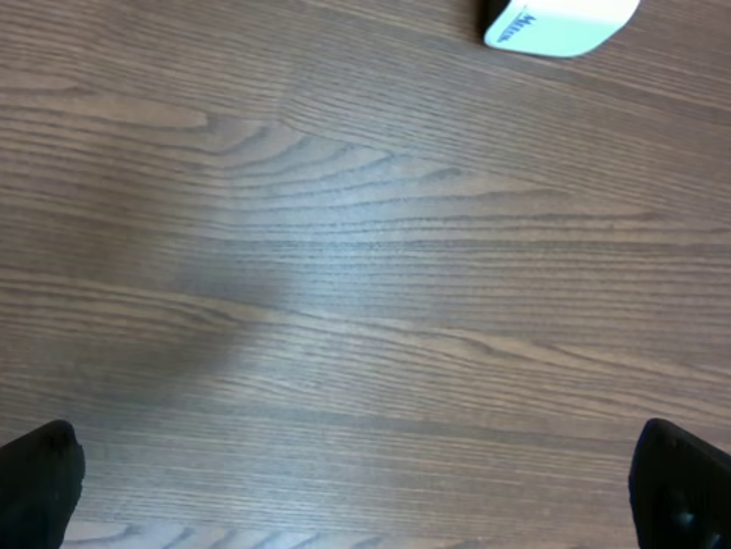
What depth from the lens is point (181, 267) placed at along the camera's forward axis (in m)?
0.323

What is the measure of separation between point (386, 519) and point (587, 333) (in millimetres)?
217

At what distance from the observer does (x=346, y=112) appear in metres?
0.350

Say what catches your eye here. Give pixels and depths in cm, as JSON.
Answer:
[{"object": "scanner", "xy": [558, 23], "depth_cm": 34.1}]

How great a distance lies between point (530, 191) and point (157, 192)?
10.85 inches

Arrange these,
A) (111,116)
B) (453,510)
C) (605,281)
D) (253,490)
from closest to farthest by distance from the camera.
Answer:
(111,116) < (253,490) < (453,510) < (605,281)

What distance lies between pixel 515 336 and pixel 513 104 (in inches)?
7.00

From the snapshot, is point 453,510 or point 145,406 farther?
point 453,510

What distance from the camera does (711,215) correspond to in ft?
1.457

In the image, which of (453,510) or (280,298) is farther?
(453,510)

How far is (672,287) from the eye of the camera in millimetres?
437

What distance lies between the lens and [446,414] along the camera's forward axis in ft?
1.260

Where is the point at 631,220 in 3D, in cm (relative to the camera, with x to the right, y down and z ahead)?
(21.6, -4.4, 42.1)

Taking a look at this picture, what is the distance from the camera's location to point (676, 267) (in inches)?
17.19

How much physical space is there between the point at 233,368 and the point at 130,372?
0.068 m

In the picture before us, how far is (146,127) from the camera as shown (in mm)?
313

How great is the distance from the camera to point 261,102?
33.3cm

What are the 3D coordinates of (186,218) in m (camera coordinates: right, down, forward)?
(-0.120, -0.037, 0.323)
